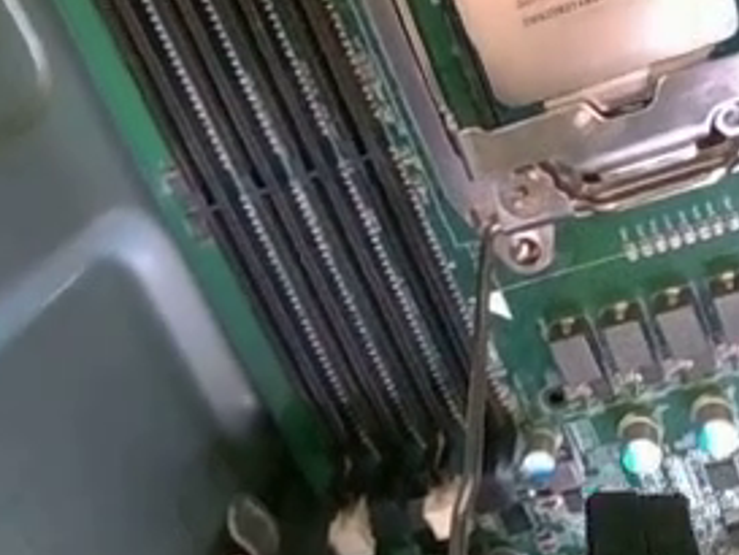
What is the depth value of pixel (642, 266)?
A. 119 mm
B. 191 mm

B.

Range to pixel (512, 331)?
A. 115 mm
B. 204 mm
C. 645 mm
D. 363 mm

B.

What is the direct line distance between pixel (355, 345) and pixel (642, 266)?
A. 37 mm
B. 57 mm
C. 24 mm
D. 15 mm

B.

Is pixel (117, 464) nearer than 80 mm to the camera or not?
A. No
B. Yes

A.

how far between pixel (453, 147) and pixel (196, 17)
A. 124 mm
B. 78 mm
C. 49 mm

C.

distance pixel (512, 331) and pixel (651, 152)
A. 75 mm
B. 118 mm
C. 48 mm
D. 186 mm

C.

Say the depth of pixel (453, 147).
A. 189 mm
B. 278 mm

A.

